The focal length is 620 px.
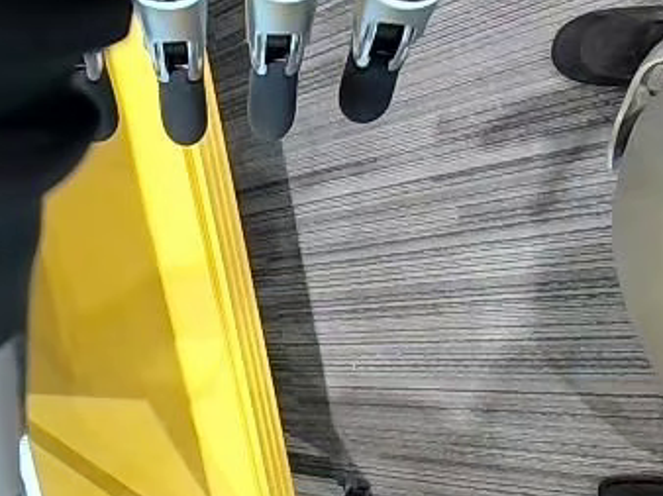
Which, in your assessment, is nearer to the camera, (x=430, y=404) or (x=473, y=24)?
(x=473, y=24)

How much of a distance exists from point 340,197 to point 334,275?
0.309ft

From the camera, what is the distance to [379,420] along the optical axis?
752mm

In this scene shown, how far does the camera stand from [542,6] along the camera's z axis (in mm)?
584

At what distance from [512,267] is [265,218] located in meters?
0.289

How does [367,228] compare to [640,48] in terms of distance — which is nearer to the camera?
[640,48]

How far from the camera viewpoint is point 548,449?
0.668 meters

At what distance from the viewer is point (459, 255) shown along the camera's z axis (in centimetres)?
66.6

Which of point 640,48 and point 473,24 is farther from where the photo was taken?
point 473,24

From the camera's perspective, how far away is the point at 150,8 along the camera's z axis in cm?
13.4

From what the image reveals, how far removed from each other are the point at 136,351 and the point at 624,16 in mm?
552

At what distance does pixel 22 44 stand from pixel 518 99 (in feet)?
1.991

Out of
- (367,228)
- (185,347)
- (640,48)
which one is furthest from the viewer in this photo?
(367,228)

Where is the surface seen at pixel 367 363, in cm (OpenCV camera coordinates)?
(4.0, 13.6, 74.3)

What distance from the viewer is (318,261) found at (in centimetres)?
74.4

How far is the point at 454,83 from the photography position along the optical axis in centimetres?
63.2

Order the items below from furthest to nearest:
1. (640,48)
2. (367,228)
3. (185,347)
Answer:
(367,228) > (185,347) > (640,48)

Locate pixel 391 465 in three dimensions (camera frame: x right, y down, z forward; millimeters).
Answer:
(67, 257, 758)

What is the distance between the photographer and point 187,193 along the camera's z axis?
0.553m

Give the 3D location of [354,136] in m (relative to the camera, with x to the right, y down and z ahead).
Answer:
(0.023, -0.123, 0.689)

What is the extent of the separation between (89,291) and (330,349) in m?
0.297

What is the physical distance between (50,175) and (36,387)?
2.796 feet

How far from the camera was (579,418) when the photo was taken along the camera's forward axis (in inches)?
25.50
